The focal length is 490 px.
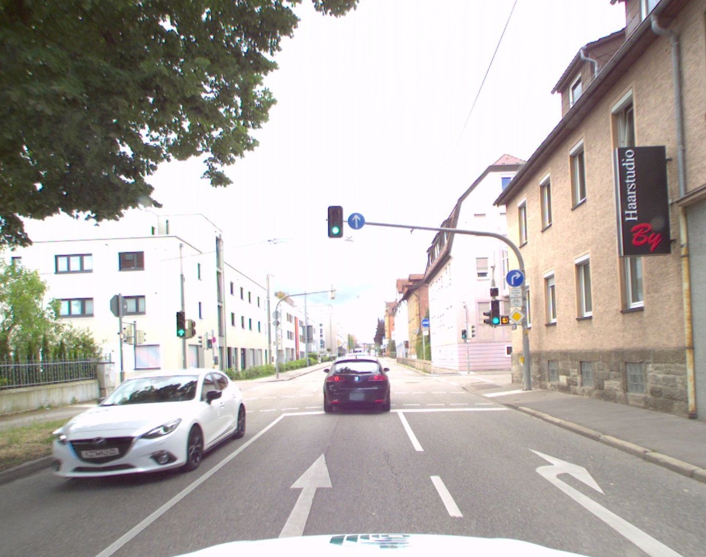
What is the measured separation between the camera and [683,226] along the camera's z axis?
884cm

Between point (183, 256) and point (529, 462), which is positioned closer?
point (529, 462)

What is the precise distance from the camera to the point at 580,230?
13322mm

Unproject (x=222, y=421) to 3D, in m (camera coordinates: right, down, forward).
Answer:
(-2.21, 2.41, 8.16)

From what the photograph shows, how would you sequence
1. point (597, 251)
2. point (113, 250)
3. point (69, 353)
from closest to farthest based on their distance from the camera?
point (597, 251)
point (69, 353)
point (113, 250)

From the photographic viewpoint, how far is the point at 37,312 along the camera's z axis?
772 inches

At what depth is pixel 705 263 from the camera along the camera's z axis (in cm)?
831

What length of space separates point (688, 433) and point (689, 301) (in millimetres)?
2510

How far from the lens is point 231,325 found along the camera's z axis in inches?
1770

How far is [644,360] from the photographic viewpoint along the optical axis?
10.00 m

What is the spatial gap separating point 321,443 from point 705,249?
23.7 ft

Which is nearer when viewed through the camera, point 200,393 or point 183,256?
point 200,393

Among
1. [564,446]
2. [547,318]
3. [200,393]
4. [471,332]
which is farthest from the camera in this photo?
[471,332]

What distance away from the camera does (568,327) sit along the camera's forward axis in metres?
14.0

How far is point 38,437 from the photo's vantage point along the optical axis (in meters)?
8.77

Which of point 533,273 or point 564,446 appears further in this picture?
point 533,273

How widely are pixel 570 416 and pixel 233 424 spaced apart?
22.2 feet

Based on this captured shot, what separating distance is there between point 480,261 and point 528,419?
895 inches

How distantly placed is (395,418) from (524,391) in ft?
21.3

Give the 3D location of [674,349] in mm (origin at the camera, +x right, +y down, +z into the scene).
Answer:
(6038, 1335, 9061)

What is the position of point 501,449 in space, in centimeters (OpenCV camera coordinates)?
(228, 259, 726)

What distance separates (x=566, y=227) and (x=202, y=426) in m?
11.4

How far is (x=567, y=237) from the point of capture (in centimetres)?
1421
